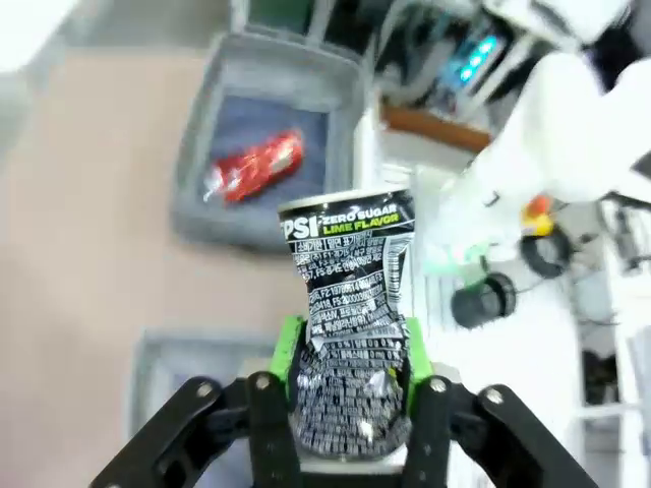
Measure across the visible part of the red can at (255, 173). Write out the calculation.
Physical span ≈ 5.5 cm
Opposite edges: (245, 150), (262, 189)
Span in the image = √((262 - 245)² + (189 - 150)²) = 43 px
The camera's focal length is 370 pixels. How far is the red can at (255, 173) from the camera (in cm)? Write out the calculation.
Distance from the camera = focal length · physical span / span in the image = 370 · 5.5 / 43 = 47.3 cm
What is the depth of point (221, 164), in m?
0.433
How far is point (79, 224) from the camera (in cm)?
40.8
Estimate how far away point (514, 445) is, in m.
0.082
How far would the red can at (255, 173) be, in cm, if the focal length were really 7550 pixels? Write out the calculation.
Distance from the camera = focal length · physical span / span in the image = 7550 · 5.5 / 43 = 965.7 cm
